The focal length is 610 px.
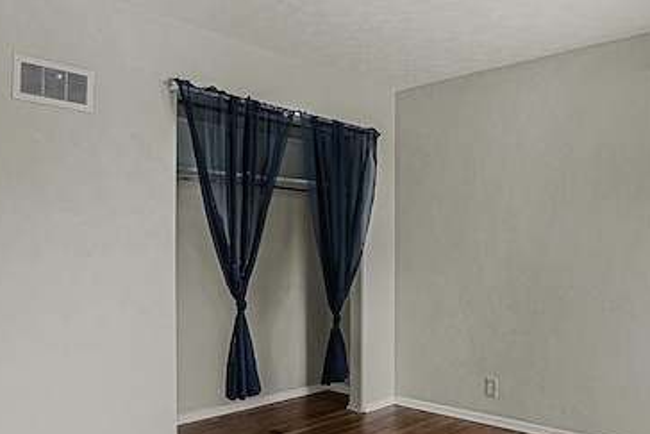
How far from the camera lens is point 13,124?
302 cm

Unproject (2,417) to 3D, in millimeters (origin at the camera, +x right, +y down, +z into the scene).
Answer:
(-1488, 935, 2900)

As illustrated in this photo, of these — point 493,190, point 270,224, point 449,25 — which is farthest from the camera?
point 270,224

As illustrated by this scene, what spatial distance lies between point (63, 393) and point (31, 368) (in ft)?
0.68

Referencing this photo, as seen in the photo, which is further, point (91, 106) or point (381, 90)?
point (381, 90)

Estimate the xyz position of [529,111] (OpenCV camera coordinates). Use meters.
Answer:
(1.41, -0.72, 4.12)

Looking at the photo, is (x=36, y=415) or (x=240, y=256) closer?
(x=36, y=415)

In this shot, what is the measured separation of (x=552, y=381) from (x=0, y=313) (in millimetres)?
3243

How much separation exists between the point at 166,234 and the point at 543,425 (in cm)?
274

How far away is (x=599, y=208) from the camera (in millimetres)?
3728

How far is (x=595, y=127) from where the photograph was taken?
3.77m

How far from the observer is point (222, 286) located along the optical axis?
474cm

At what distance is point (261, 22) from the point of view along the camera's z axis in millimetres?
3614

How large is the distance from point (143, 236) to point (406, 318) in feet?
7.49

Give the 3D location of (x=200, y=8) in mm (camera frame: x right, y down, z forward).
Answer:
(-663, -1130, 3440)

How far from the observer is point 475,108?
4.43m

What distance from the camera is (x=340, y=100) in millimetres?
4559

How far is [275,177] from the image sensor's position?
405 cm

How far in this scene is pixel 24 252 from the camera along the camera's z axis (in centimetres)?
302

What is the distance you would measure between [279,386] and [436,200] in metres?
2.04

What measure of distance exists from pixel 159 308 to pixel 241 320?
572 mm

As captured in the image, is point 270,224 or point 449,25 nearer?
point 449,25

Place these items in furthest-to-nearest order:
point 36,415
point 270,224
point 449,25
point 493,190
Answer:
point 270,224
point 493,190
point 449,25
point 36,415
